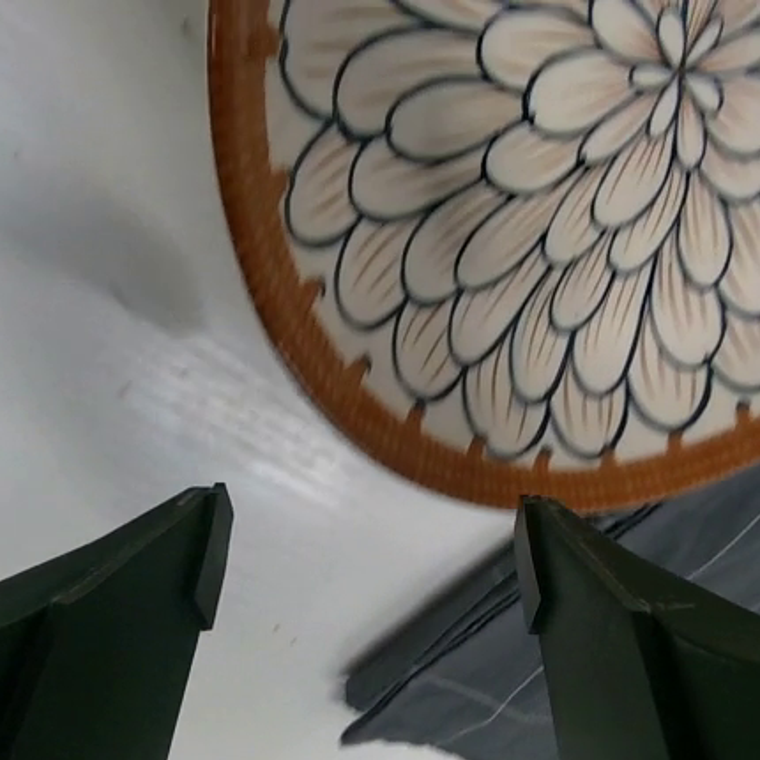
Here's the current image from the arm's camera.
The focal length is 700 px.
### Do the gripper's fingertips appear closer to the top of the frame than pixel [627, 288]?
no

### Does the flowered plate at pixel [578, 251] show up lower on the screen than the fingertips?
no

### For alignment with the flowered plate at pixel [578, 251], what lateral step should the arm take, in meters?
right by 0.050

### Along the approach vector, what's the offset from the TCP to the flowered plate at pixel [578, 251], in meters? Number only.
0.060

